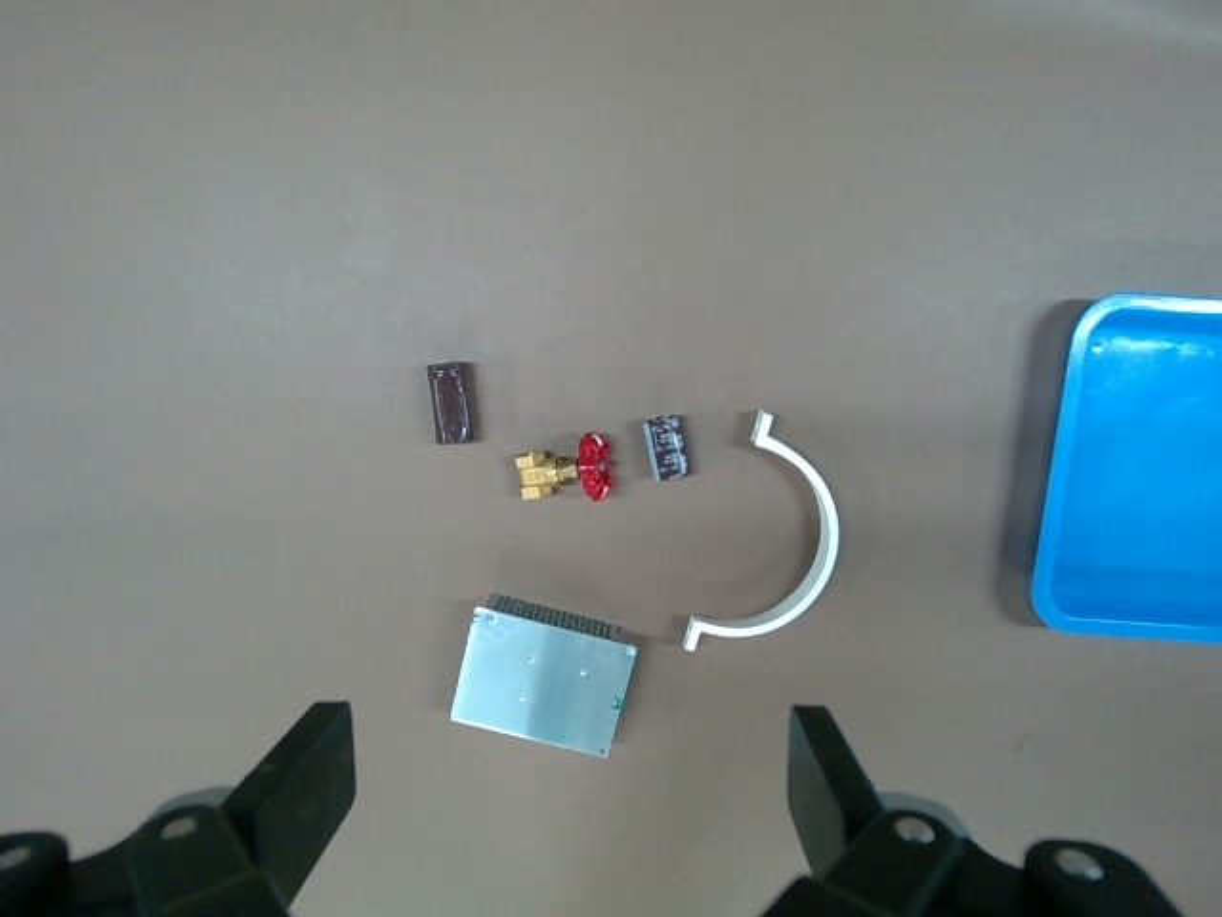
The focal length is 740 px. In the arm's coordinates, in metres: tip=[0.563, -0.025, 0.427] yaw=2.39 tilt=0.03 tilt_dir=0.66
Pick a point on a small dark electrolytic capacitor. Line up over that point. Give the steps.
Small dark electrolytic capacitor: pixel (667, 444)
Going straight down, the gripper lands at: (606, 488)
Error right in the image ≈ 0.046 m
Error up in the image ≈ 0.032 m
Image right, in the arm's axes = (cos(yaw), sin(yaw)) = (cos(2.39), sin(2.39)) = (-0.731, 0.683)
Image up, in the arm's axes = (-sin(yaw), cos(yaw)) = (-0.683, -0.731)
Move = error right × image right + error up × image up = 0.046 × (-0.731, 0.683) + 0.032 × (-0.683, -0.731) = (-0.055, 0.008) m
Goal = tip + move = (0.563, -0.025) + (-0.055, 0.008) = (0.508, -0.017) m
Length of the move = √((-0.055)² + 0.008²) = 0.056 m
Lined up to begin with (within 0.02 m)? 0.056 ≥ 0.02, so no
